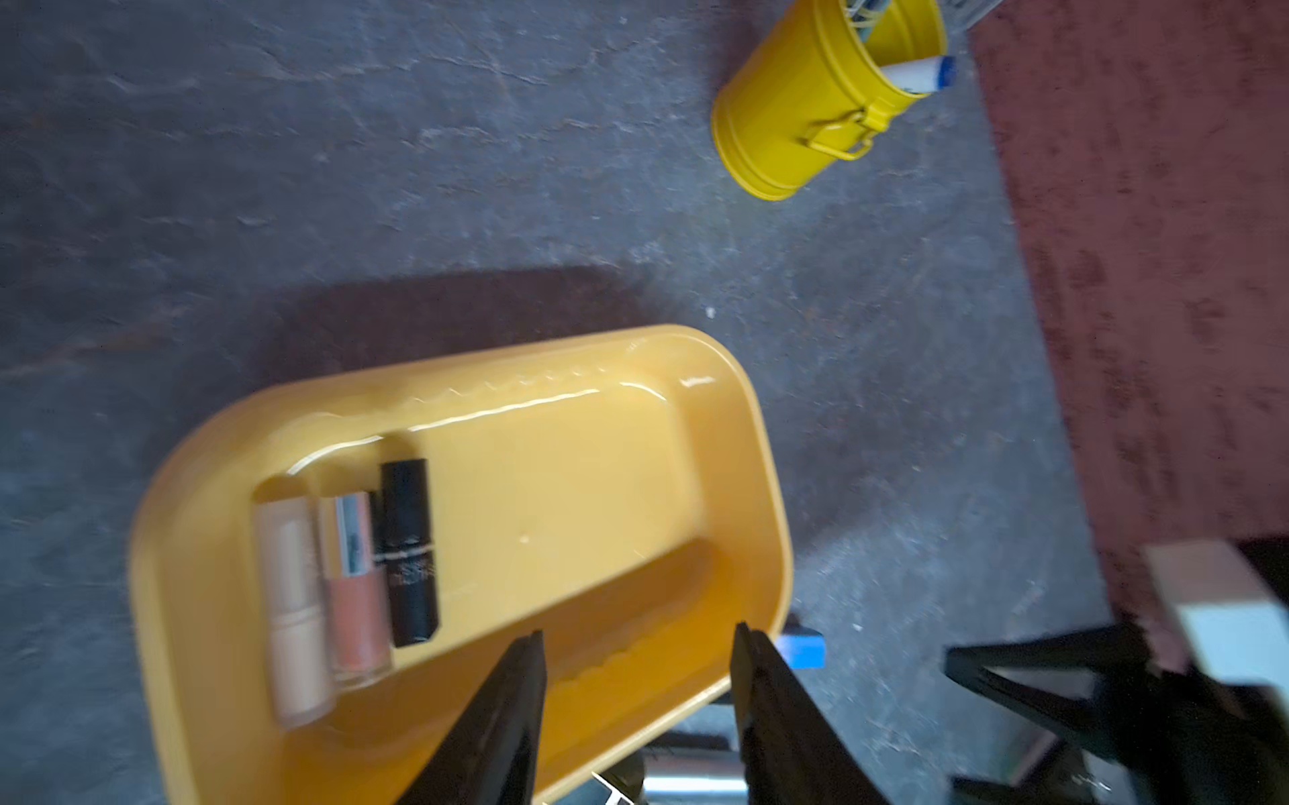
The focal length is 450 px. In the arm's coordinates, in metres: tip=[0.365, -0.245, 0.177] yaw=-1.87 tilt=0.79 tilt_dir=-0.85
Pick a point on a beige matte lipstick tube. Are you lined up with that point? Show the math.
Beige matte lipstick tube: pixel (302, 683)
Spot straight below the gripper: (497, 557)
Gap right in the picture: about -0.076 m
Gap up in the picture: about -0.039 m
Picture right, in the arm's axes = (cos(yaw), sin(yaw)) = (cos(-1.87), sin(-1.87)) = (-0.295, -0.956)
Picture up, in the arm's axes = (-sin(yaw), cos(yaw)) = (0.956, -0.295)
Move = gap right * picture right + gap up * picture up = -0.076 * (-0.295, -0.956) + (-0.039) * (0.956, -0.295) = (-0.015, 0.084) m
New position = tip + move = (0.365, -0.245) + (-0.015, 0.084) = (0.350, -0.161) m
Length of the move = sqrt((-0.015)^2 + 0.084^2) = 0.085 m
Lined up (within 0.02 m)? 0.085 >= 0.02, so no
